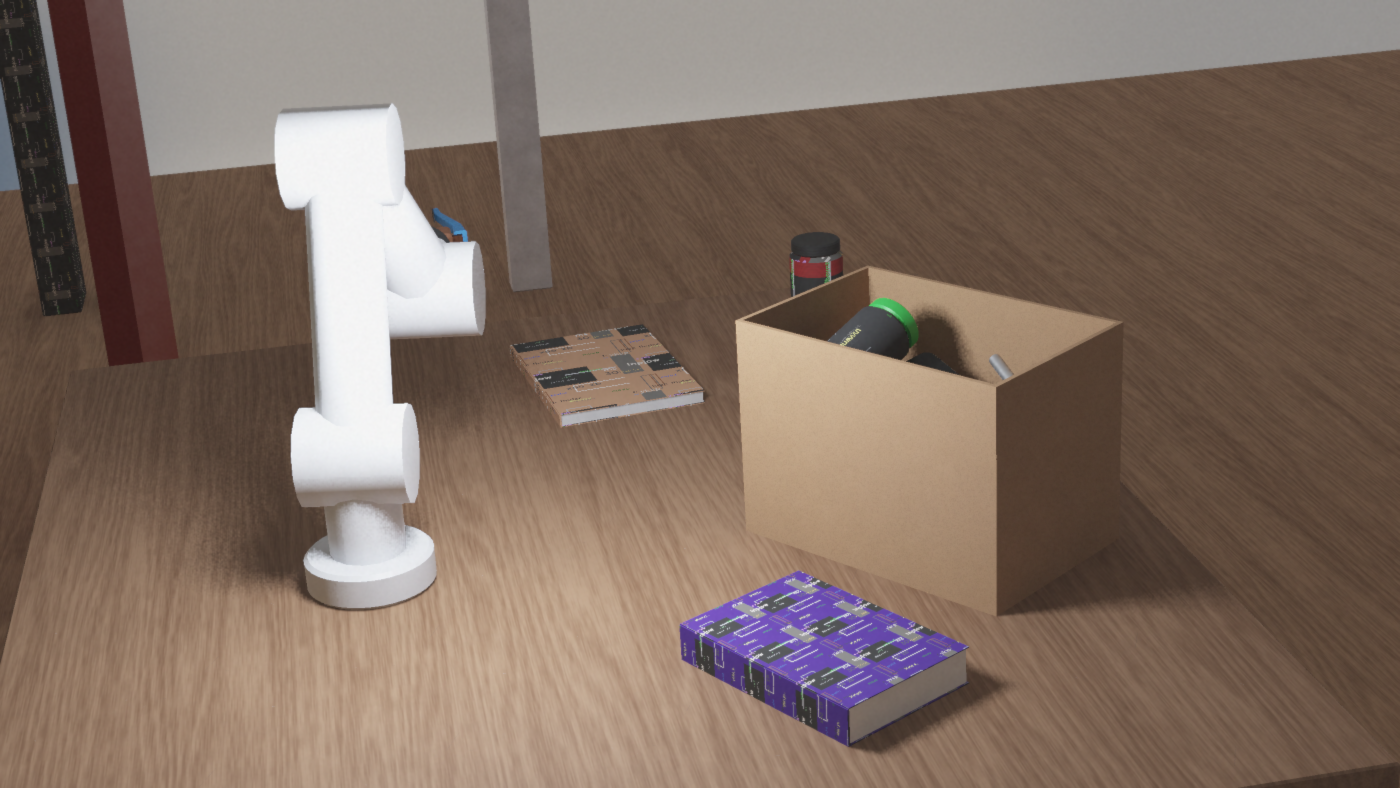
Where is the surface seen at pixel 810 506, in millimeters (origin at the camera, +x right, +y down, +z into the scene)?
(105, 107, 1969)

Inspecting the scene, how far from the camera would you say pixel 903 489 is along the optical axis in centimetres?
187.9

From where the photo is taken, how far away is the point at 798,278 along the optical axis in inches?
97.82

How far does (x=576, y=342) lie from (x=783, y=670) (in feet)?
2.96

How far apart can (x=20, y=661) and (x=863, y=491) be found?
0.78m

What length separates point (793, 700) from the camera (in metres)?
1.70

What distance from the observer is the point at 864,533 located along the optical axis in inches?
76.00

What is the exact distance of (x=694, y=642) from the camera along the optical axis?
5.847ft

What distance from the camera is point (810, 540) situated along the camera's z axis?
1984 millimetres

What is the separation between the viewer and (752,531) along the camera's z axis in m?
2.04

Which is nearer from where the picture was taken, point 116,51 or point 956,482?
point 956,482

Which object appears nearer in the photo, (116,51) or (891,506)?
(891,506)

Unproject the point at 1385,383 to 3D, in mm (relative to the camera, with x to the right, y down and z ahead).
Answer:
(1414, -22, 4271)

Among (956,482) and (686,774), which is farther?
(956,482)

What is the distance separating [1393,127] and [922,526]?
4.72 metres

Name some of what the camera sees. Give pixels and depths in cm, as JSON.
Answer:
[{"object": "book", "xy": [824, 656], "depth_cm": 172.5}]

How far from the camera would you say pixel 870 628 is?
176.6cm

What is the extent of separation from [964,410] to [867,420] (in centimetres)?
11.4
